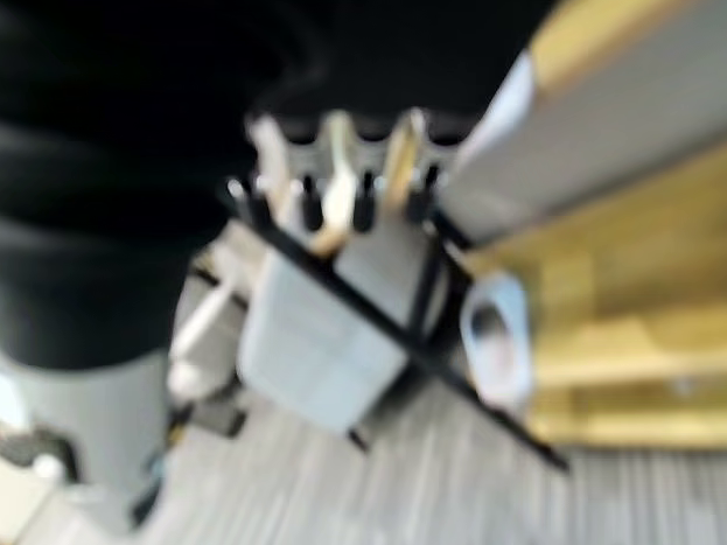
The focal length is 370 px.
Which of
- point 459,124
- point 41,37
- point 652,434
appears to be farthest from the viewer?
point 652,434

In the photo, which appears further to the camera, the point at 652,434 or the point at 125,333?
the point at 652,434

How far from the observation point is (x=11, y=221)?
0.205ft

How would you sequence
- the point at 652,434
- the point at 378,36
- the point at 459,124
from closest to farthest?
the point at 378,36
the point at 459,124
the point at 652,434

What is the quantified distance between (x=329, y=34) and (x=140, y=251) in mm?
54

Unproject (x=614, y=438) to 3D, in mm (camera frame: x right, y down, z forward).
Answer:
(411, 273, 614)

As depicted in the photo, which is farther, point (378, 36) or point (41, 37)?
point (378, 36)

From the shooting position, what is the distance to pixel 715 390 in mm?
539

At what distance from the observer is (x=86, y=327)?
0.086 meters

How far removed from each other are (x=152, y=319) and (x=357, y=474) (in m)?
1.067

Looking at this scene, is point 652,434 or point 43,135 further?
point 652,434

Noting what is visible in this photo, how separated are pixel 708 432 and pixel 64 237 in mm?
739

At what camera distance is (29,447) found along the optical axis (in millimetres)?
134

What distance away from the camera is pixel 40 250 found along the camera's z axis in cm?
6.5

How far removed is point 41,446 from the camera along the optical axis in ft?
0.386

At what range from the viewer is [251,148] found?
7.2cm

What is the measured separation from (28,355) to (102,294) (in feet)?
0.094

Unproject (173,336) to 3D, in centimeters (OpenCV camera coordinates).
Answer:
(-8.2, 2.8, 15.4)

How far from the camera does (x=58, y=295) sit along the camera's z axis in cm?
7.8

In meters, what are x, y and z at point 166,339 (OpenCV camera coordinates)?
(-0.077, 0.026, 0.140)

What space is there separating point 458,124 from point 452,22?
2.1 cm

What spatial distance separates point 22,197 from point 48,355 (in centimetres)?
4.9

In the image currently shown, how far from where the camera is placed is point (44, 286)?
75mm
